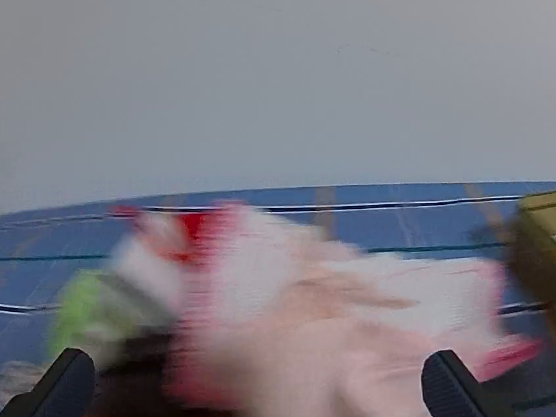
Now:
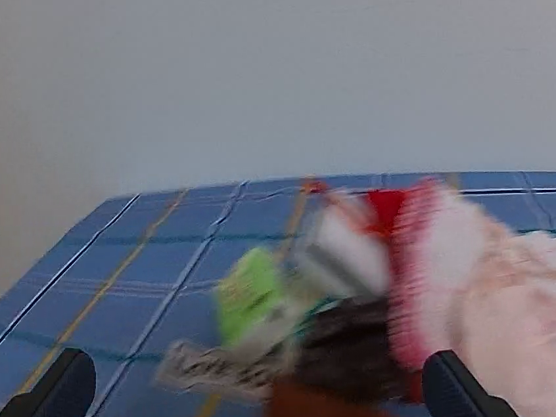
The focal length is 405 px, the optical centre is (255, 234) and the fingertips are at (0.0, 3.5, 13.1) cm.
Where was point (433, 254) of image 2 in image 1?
[223, 285]
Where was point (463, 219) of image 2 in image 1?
[269, 244]
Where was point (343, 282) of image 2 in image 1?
[141, 309]
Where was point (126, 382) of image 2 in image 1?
out of view
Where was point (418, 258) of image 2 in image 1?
[205, 289]
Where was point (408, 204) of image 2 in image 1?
[207, 229]
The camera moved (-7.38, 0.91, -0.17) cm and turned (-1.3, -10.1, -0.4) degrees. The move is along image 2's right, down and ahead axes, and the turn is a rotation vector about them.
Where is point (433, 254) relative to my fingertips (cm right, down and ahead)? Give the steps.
Same point in image 1: (223, 285)
Lens distortion: too large to triangulate
Depth ~ 19.5 cm
Right of the camera ~ 9.2 cm
Down from the camera ~ 1.0 cm
From the fingertips = (right, down, depth) - fingertips = (9.2, 1.0, 19.5) - (0.0, 3.5, 13.1) = (9.2, -2.5, 6.4) cm
Would the fingertips close on that exact spot? no
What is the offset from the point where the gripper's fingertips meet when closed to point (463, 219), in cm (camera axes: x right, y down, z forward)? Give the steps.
Same point in image 1: (269, 244)
Lens distortion: too large to triangulate
Depth ~ 20.7 cm
Right of the camera ~ 11.7 cm
Down from the camera ~ -0.9 cm
From the fingertips = (right, down, depth) - fingertips = (11.7, -0.9, 20.7) - (0.0, 3.5, 13.1) = (11.7, -4.4, 7.6) cm
Would the fingertips close on that exact spot? no
